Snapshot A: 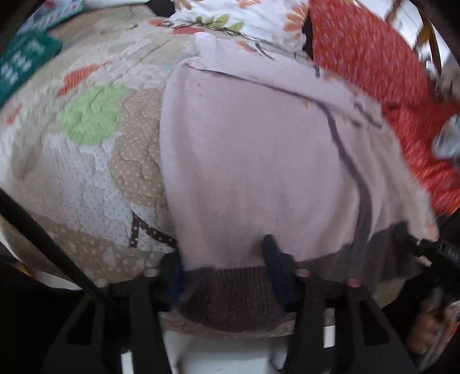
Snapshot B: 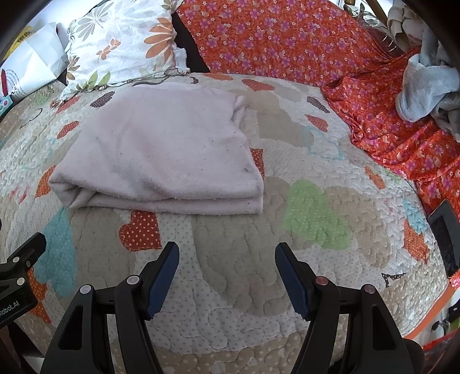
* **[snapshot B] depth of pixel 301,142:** 26.7 centimeters
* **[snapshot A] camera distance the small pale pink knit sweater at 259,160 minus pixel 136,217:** 2.5 centimeters
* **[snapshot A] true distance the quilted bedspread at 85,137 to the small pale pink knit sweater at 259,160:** 14.9 centimeters
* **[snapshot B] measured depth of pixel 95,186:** 12.1 centimeters
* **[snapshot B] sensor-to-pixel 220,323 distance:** 10.6 centimeters
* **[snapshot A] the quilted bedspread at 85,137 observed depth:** 10.8 centimeters
